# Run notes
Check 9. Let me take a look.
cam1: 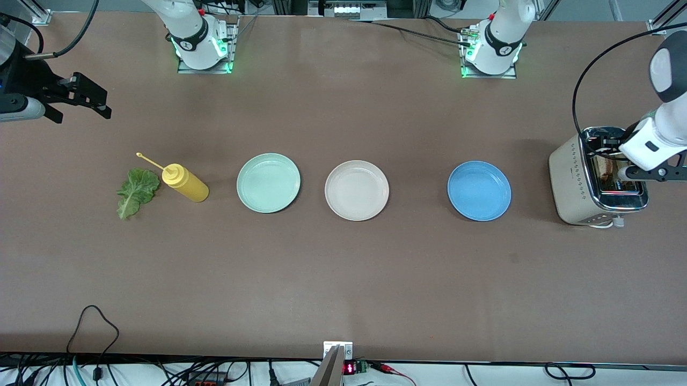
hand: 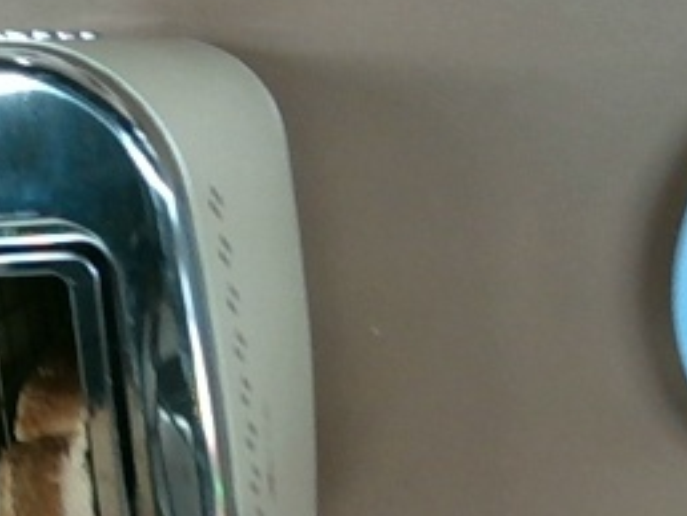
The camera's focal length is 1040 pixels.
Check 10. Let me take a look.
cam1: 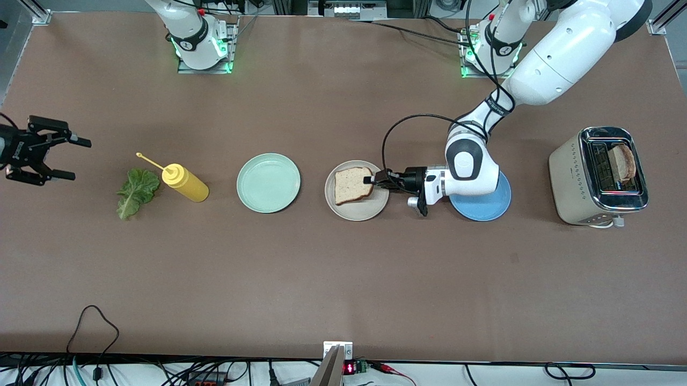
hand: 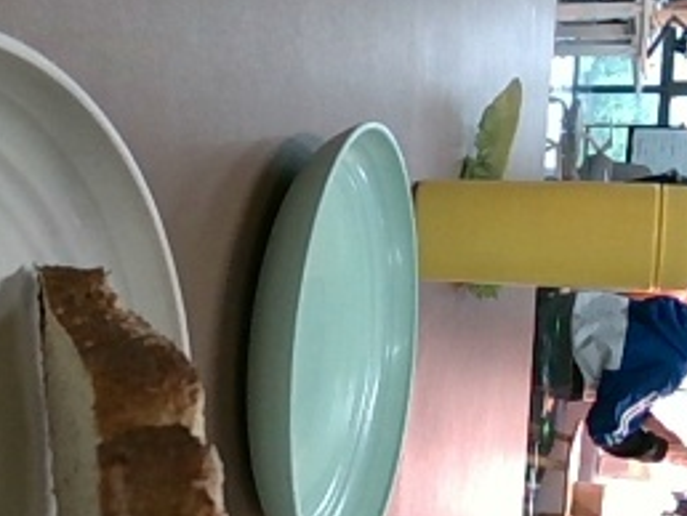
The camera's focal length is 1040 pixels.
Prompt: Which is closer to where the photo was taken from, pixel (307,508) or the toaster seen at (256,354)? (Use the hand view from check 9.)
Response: It looks like the toaster seen at (256,354) is nearer.

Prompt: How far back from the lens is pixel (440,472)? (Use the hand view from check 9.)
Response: Its depth is about 440 millimeters.

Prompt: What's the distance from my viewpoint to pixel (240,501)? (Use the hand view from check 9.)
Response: Approximately 268 millimeters.

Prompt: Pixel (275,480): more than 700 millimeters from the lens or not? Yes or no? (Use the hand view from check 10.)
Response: no

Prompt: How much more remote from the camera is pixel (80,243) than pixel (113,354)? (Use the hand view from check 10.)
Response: Pixel (80,243) sits 87 millimeters further back.

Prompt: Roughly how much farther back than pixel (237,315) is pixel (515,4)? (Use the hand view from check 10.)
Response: 681 millimeters more distance.

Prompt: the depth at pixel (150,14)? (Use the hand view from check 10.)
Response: It's 305 millimeters away.

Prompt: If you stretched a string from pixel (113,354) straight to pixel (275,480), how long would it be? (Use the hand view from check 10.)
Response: roughly 227 millimeters

